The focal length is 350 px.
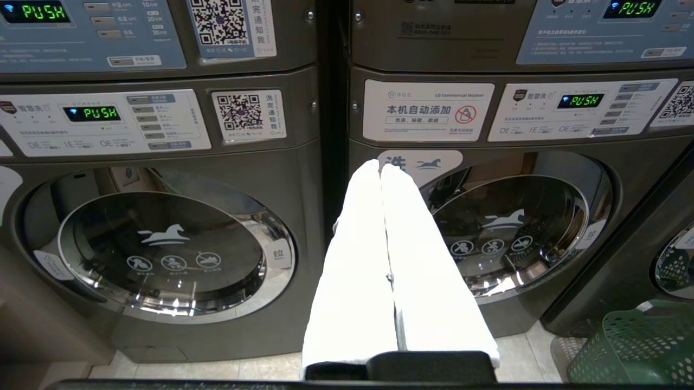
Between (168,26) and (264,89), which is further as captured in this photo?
(264,89)

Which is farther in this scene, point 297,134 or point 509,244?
point 509,244

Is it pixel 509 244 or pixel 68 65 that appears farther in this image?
pixel 509 244

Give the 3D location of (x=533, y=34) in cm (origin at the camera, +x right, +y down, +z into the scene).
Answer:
(24.7, -21.9, 47.0)

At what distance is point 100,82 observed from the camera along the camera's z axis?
47.2cm

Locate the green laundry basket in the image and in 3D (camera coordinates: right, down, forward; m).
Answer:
[635, 347], at (0.933, 0.484, 1.146)

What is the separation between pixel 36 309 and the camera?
90.2 centimetres

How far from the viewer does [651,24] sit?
1.554ft

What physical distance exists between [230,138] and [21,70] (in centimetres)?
26.5

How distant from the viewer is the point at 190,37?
1.460 ft

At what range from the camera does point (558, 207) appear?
30.65 inches

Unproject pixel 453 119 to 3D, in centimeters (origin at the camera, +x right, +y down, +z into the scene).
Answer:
(16.7, -12.6, 56.3)

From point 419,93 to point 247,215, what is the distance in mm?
398

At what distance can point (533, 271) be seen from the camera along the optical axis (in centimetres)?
94.1

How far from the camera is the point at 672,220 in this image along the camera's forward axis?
80.9cm

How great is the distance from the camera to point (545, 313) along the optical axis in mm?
1267

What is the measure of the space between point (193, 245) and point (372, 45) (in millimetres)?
551

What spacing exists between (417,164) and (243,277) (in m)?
0.52
